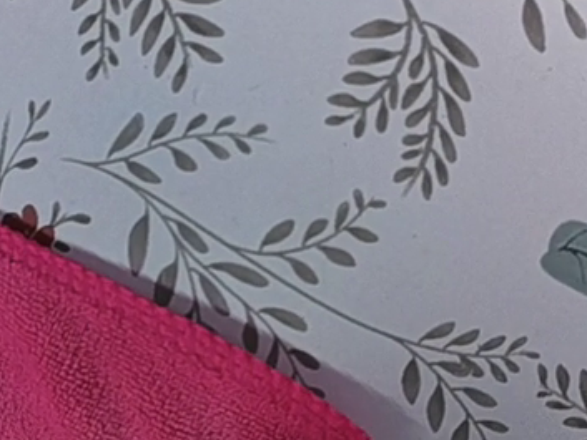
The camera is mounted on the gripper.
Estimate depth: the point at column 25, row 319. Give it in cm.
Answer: Its depth is about 10.1 centimeters.
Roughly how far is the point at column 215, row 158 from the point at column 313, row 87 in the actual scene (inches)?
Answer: approx 0.8 inches
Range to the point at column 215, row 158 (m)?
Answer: The camera is 0.097 meters from the point at column 215, row 158.
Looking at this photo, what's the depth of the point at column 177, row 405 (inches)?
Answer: 3.9 inches from the camera.
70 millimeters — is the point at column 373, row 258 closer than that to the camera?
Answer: No.
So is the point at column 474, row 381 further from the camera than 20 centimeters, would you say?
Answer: No.
